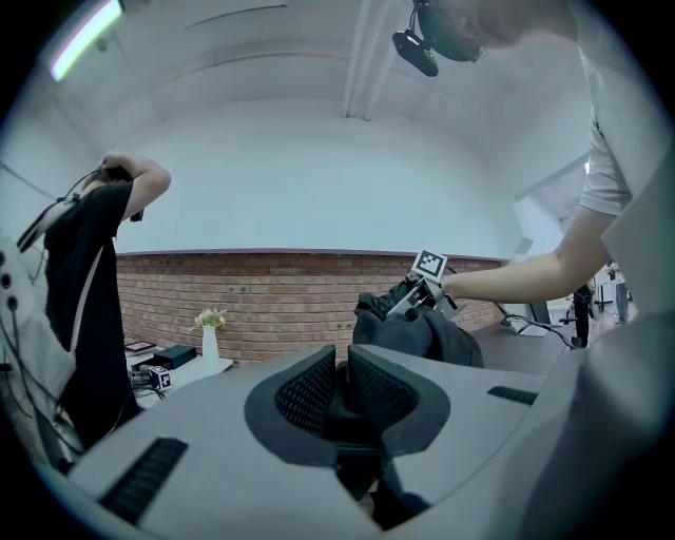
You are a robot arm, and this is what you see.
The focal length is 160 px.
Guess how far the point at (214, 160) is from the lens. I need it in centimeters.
roughly 89.2 centimeters
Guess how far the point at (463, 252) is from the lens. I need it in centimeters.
roughly 110.3 centimeters
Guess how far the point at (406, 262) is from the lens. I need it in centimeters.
roughly 111.2 centimeters
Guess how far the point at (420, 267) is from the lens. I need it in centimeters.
roughly 32.7 centimeters
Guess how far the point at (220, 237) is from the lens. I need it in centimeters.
roughly 83.2 centimeters
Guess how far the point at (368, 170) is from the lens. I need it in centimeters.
roughly 106.8 centimeters
